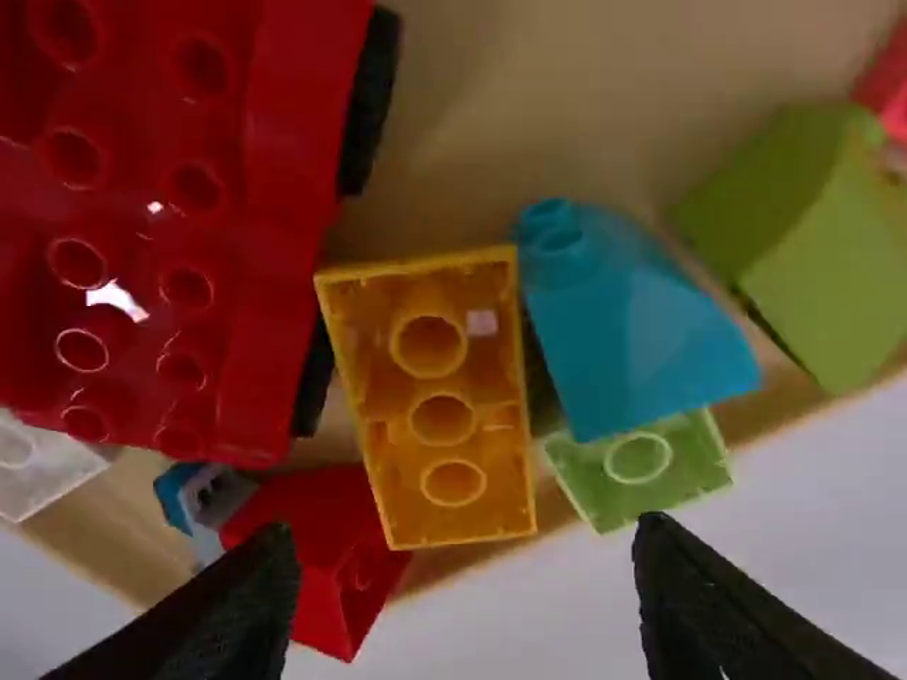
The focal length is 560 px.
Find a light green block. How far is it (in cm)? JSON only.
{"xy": [638, 468], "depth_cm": 11.3}
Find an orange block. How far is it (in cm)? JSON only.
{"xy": [442, 411], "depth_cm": 10.7}
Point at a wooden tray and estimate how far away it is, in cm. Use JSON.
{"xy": [539, 128], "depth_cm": 10.1}
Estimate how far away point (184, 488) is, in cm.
12.3
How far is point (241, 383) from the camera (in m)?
0.096
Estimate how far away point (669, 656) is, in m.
0.081
